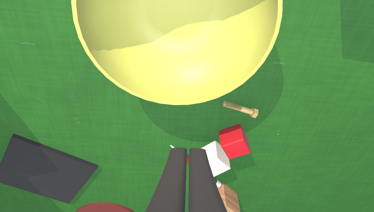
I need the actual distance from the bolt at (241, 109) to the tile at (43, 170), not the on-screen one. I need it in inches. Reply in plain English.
roughly 10.2 inches
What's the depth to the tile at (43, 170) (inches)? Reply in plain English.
The camera is 13.7 inches from the tile at (43, 170).
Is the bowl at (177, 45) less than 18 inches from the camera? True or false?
true
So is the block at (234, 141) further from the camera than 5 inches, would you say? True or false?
true
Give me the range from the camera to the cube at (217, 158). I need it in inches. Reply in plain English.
Roughly 12.0 inches.
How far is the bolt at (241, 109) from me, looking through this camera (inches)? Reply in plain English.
Somewhere near 11.1 inches.
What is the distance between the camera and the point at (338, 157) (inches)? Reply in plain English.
About 13.6 inches from the camera.
